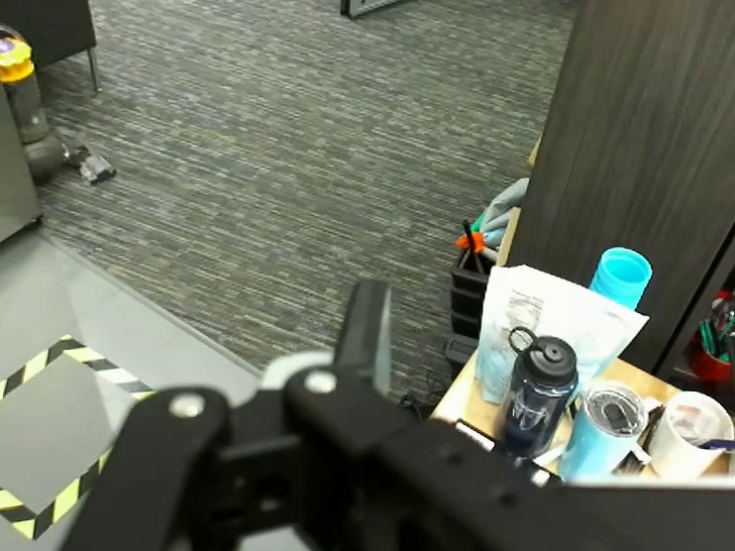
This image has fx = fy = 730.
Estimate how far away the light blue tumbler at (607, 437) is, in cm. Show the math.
True size ≈ 8.7 cm
Edge pixels: (575, 427), (636, 446)
Size in the image = √((636 - 575)² + (446 - 427)²) = 64 px
Depth = focal length · true size / size in the image = 730 · 8.7 / 64 = 99.2 cm
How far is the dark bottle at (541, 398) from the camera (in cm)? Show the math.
True size ≈ 8.2 cm
Edge pixels: (510, 390), (566, 406)
Size in the image = √((566 - 510)² + (406 - 390)²) = 58 px
Depth = focal length · true size / size in the image = 730 · 8.2 / 58 = 103.2 cm
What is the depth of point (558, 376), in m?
1.004
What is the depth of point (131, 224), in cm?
262.9
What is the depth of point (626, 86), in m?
1.224
